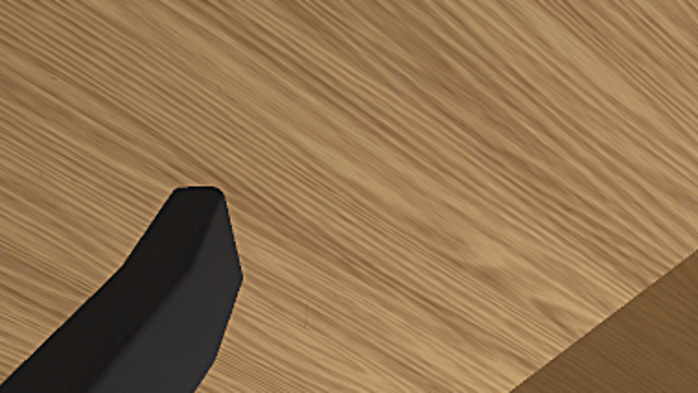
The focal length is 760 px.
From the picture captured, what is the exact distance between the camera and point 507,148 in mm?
347

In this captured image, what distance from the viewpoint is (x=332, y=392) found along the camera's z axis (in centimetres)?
45.3

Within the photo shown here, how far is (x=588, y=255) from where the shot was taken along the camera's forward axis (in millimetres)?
381

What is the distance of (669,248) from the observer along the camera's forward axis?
37.4cm

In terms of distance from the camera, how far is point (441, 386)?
445 mm

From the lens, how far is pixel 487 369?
1.425ft

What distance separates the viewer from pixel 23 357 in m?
0.451

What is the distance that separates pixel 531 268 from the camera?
0.388m
